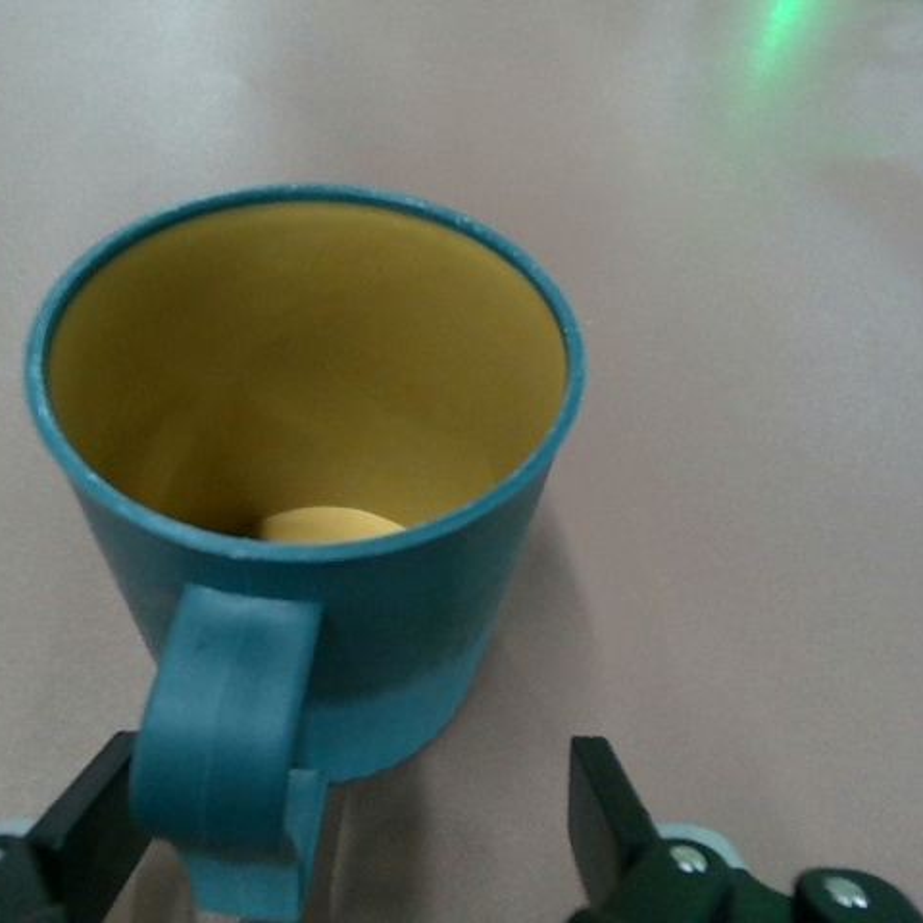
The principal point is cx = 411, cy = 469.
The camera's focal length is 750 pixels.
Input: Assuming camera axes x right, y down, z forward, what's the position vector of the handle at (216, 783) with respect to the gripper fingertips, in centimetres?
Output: (-1.1, -2.7, -8.2)
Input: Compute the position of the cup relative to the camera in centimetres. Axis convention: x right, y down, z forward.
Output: (-2.4, -1.7, 17.0)
